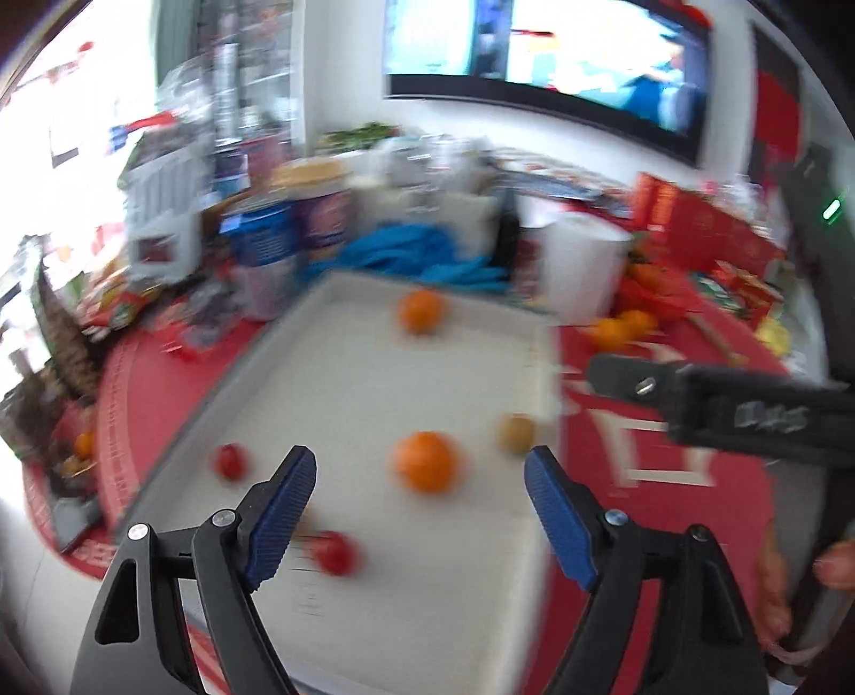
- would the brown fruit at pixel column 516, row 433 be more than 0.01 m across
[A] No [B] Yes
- [B]
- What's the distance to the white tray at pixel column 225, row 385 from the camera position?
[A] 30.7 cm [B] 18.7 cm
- [B]
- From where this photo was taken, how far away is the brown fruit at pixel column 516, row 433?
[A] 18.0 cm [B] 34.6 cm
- [A]
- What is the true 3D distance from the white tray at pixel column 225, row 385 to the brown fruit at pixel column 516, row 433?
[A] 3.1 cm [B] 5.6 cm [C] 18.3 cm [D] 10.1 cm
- [C]
